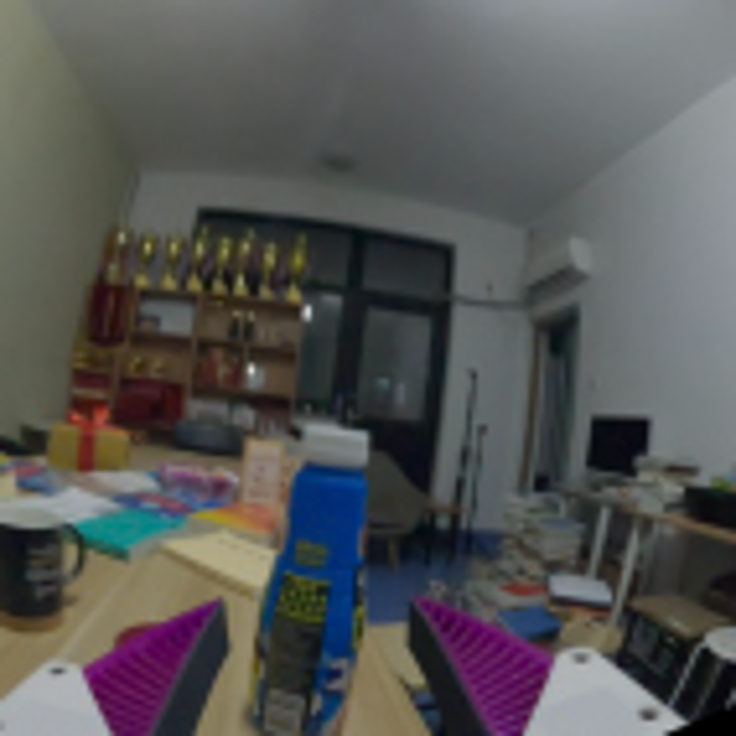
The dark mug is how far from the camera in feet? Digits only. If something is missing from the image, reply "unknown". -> 0.9
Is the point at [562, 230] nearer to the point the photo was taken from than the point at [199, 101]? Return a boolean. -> false
